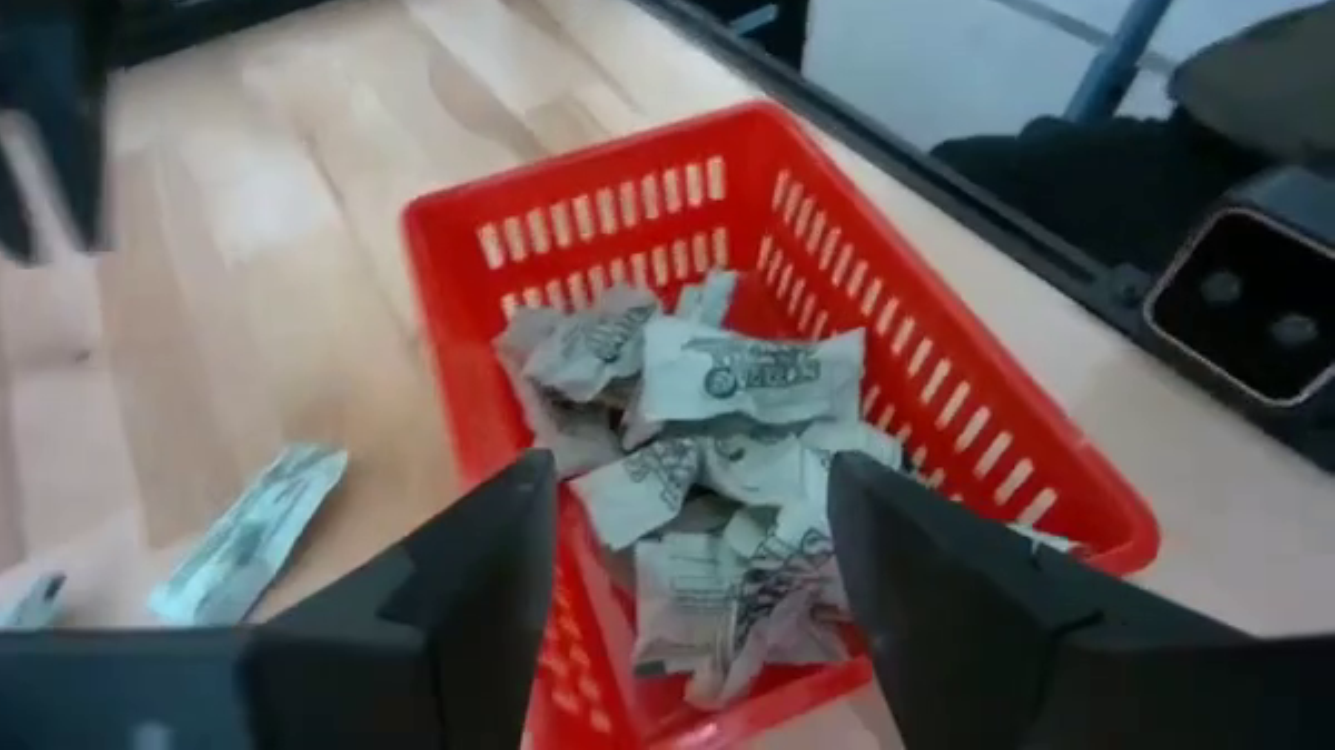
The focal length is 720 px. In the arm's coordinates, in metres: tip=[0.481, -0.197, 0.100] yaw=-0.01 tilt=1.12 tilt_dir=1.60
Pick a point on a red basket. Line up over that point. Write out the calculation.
Red basket: at (715, 192)
Going straight down, the gripper lands at: (702, 628)
Error right in the image: about 0.013 m
Error up in the image: about 0.127 m
Image right, in the arm's axes = (cos(yaw), sin(yaw)) = (cos(-0.01), sin(-0.01)) = (1.000, -0.010)
Image up, in the arm's axes = (-sin(yaw), cos(yaw)) = (0.010, 1.000)
Move = error right * image right + error up * image up = 0.013 * (1.000, -0.010) + 0.127 * (0.010, 1.000) = (0.014, 0.127) m
Goal = tip + move = (0.481, -0.197) + (0.014, 0.127) = (0.495, -0.070) m
Length of the move = sqrt(0.014^2 + 0.127^2) = 0.128 m
Lined up to begin with (within 0.02 m)? 0.128 >= 0.02, so no
